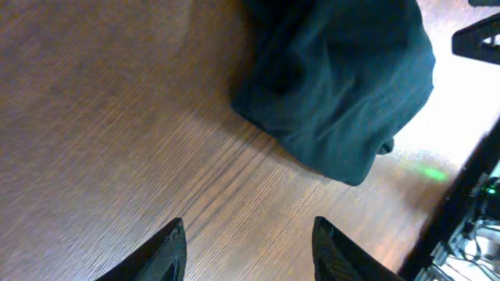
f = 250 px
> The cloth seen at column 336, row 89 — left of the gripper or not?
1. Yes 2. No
2
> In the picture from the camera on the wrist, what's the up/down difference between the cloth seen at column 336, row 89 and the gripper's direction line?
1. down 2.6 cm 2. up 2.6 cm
2
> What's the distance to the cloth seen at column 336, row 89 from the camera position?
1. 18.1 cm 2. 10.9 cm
1
